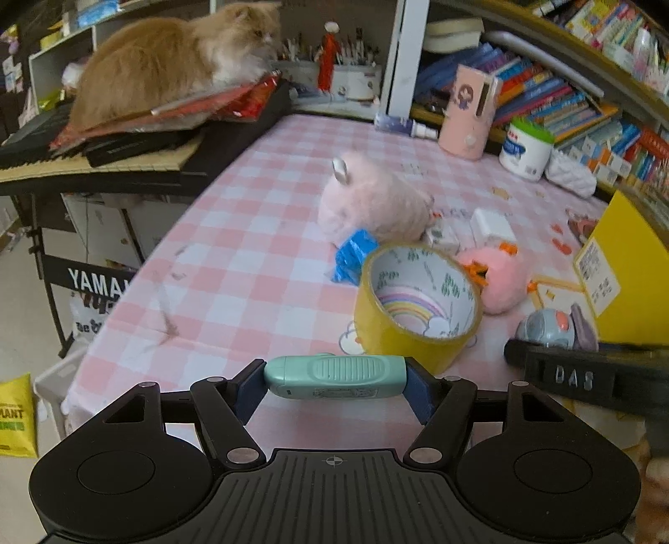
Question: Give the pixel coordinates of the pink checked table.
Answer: [251, 234]

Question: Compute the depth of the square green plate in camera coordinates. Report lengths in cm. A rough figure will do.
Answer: no square green plate in this image

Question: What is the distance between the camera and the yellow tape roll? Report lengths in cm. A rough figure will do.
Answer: 24

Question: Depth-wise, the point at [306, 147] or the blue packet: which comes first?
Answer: blue packet

